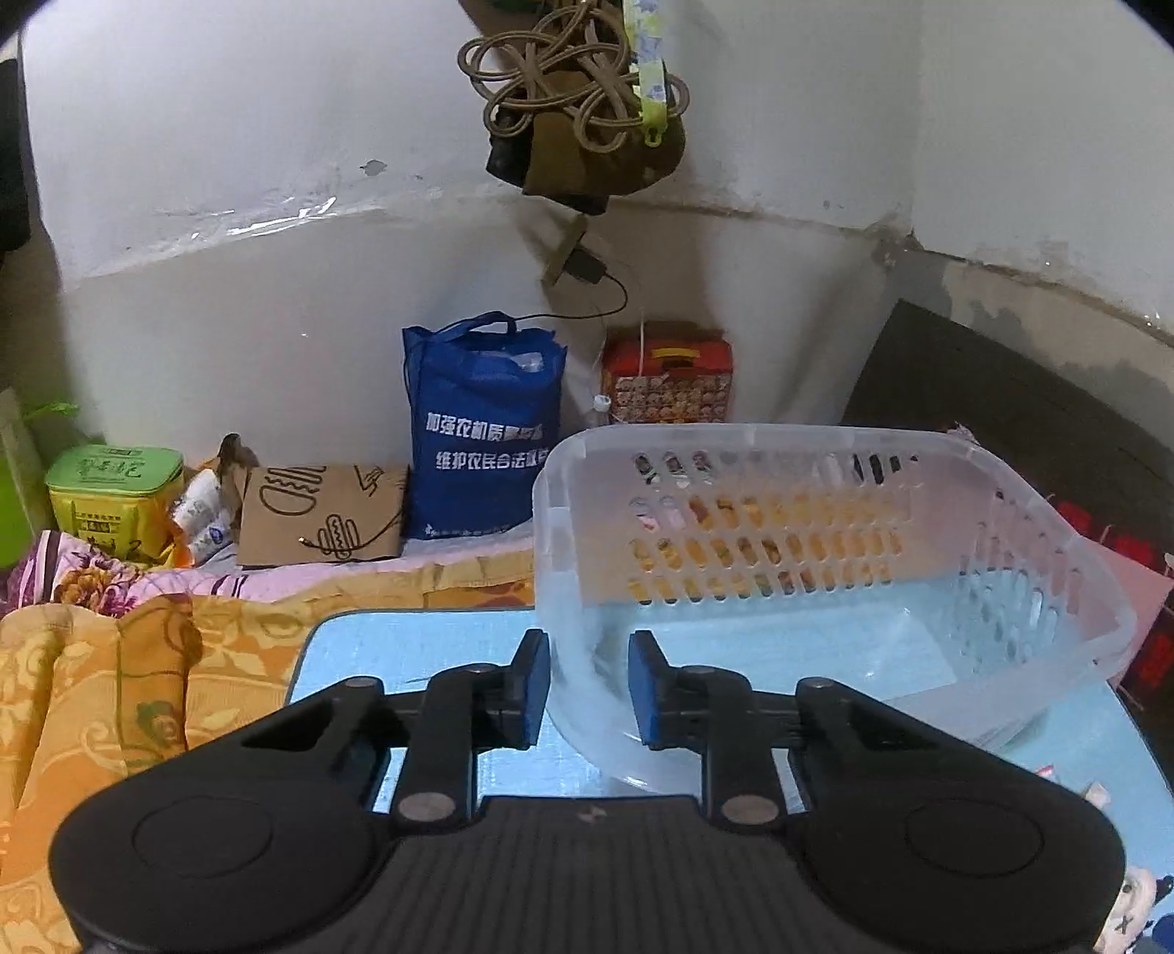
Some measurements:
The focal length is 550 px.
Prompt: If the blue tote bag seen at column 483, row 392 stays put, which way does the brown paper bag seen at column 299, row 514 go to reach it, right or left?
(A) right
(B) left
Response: (A) right

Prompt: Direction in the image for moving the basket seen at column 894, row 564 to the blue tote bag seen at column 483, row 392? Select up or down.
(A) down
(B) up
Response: (B) up

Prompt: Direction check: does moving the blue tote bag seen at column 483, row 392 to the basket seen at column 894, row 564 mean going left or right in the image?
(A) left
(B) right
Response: (B) right

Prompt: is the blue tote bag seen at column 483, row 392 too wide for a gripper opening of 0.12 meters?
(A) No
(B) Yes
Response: (B) Yes

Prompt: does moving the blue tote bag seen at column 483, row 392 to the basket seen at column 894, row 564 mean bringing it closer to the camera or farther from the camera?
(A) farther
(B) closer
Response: (B) closer

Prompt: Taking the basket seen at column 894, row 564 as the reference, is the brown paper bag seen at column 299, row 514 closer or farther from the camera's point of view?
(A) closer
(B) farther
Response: (B) farther

